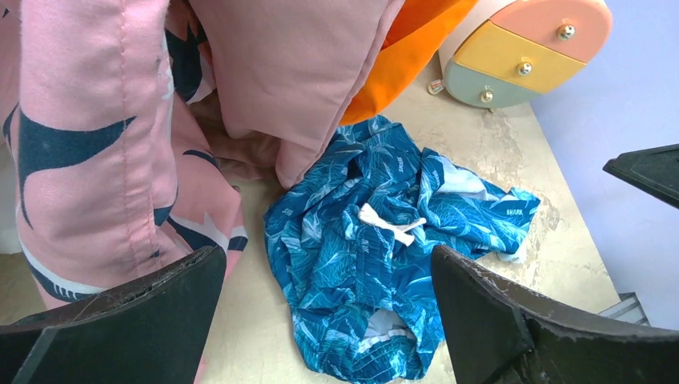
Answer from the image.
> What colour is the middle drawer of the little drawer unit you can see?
Yellow
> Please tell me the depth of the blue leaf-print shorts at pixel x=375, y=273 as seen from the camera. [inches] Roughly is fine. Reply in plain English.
I'd say 15 inches.
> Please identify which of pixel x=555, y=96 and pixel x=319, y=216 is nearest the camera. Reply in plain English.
Pixel x=319, y=216 is closer.
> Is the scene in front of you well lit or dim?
It is well lit, with bright, fairly even light.
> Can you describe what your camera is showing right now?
Black gripper fingers are over a pale surface with a crumpled blue leaf-print garment, pink patterned fabric, some orange fabric and a small unit with colourful drawers.
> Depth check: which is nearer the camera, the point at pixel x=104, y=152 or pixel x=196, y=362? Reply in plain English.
Pretty sure it's the point at pixel x=104, y=152.
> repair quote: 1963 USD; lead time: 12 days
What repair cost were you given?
1963 USD
